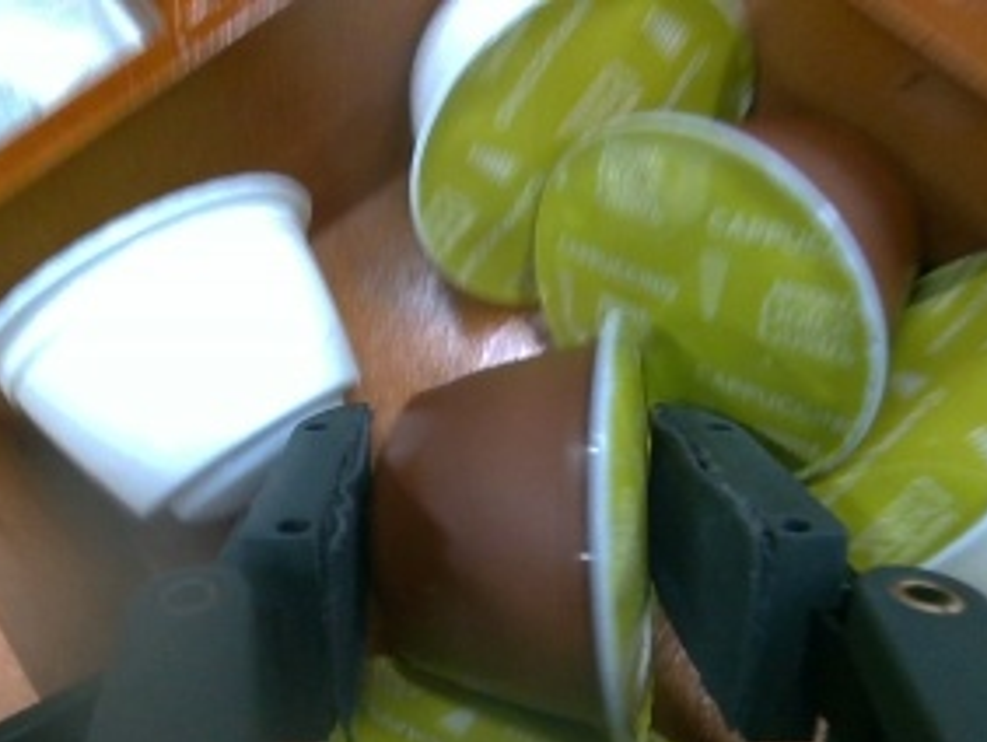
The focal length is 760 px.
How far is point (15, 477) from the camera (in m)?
0.102
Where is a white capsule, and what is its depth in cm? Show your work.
Location: (169, 358)
Endpoints: (67, 457), (306, 210)
Apparent size = √((306 - 67)² + (457 - 210)²) = 344 px
Real size ≈ 4.5 cm
Depth = focal length · real size / apparent size = 760 · 4.5 / 344 = 9.9 cm
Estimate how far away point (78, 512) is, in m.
0.114
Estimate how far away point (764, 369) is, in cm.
9.2
